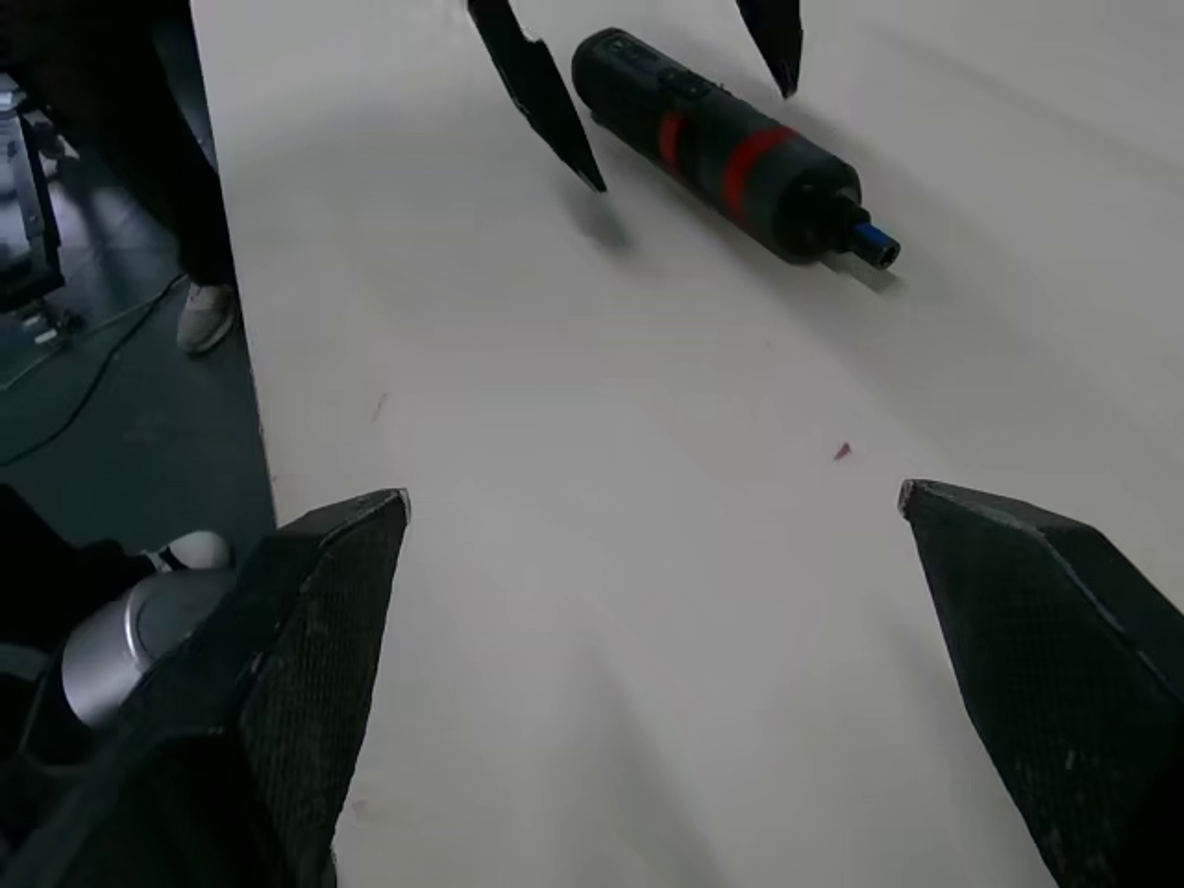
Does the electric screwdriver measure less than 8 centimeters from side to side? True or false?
true
